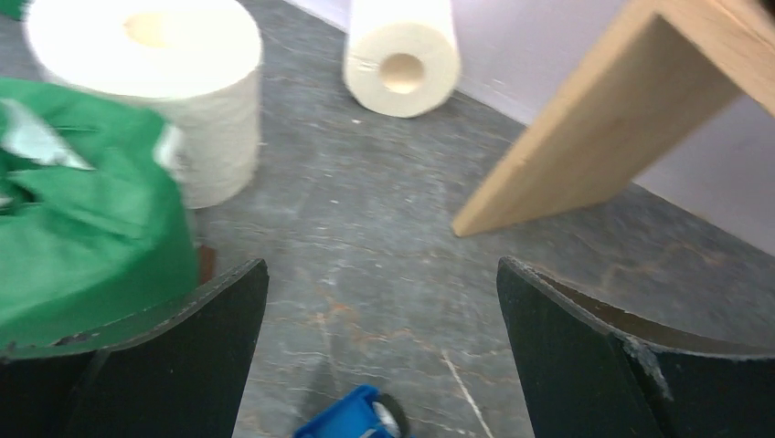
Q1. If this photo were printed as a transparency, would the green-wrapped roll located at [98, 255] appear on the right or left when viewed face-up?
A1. Left

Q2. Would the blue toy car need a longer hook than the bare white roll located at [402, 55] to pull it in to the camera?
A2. No

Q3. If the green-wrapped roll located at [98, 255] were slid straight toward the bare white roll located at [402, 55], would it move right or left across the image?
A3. Right

